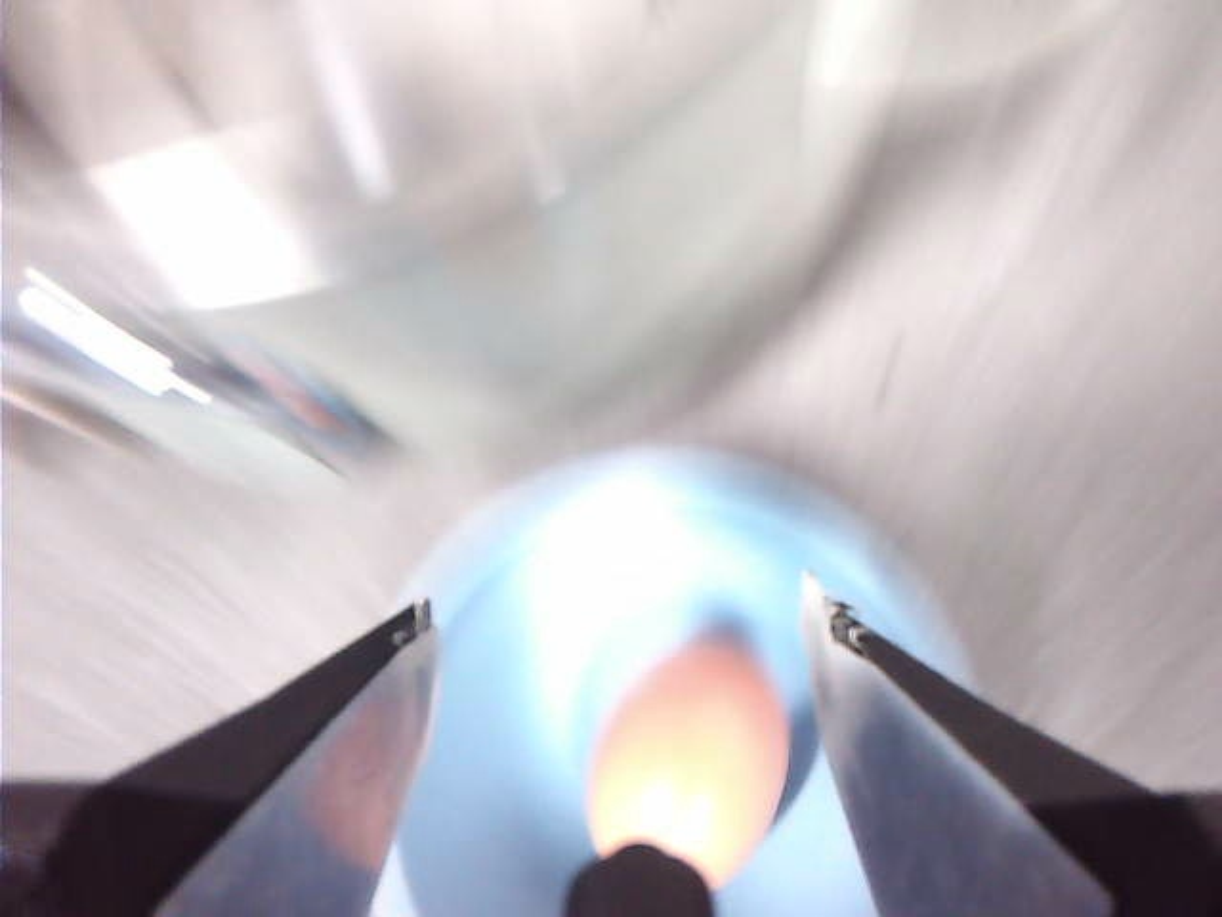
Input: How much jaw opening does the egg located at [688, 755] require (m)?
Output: ~0.039 m.
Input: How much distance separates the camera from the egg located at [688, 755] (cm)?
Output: ~17.7 cm.
